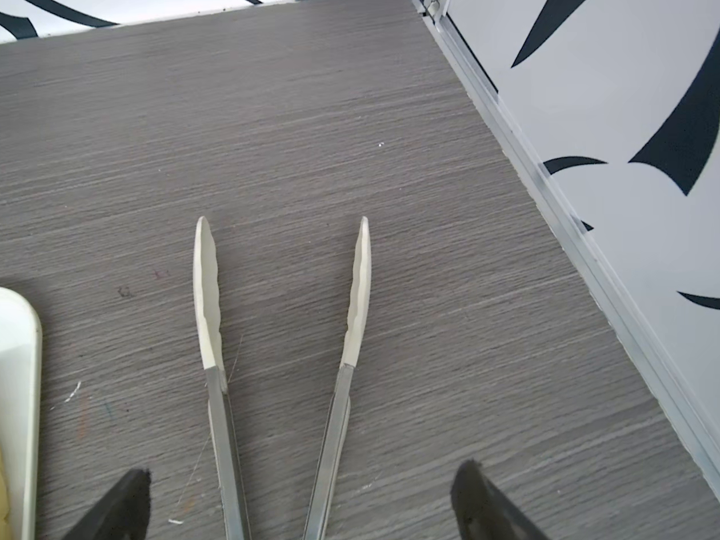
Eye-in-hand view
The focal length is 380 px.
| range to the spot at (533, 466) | 23.0 centimeters |
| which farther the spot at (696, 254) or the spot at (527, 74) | the spot at (527, 74) |
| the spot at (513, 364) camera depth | 25.4 centimeters |
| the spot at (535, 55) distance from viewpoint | 37.1 centimeters |
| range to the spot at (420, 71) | 36.5 centimeters |
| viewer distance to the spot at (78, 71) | 30.3 centimeters |
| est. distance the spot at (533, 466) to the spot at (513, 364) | 5.3 centimeters |
